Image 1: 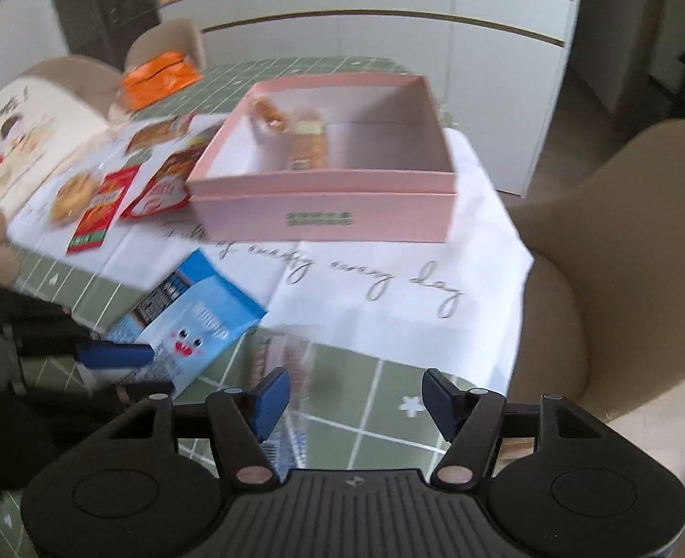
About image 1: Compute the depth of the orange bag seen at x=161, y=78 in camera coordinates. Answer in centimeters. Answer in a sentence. I'd say 51.8 cm.
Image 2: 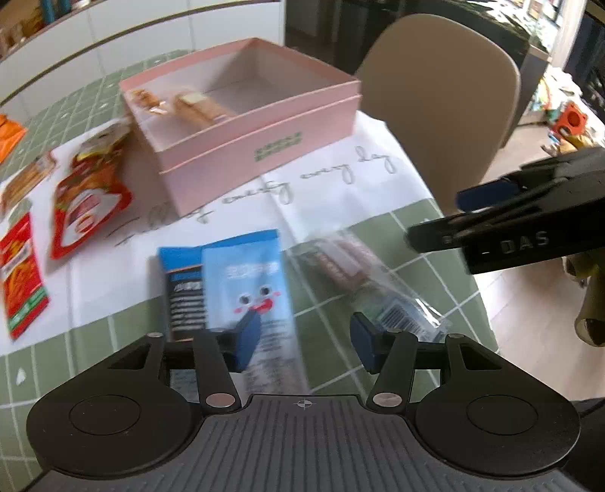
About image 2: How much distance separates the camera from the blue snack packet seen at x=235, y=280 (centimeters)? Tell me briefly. Looks like 17.9 cm.
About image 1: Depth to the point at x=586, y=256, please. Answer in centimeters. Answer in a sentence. The point at x=586, y=256 sits about 54.0 cm away.
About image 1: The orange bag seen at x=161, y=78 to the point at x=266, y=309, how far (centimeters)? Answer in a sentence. I'd say 59.1 cm.
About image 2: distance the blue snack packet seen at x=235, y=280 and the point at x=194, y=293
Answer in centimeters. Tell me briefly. Around 2.8 cm.
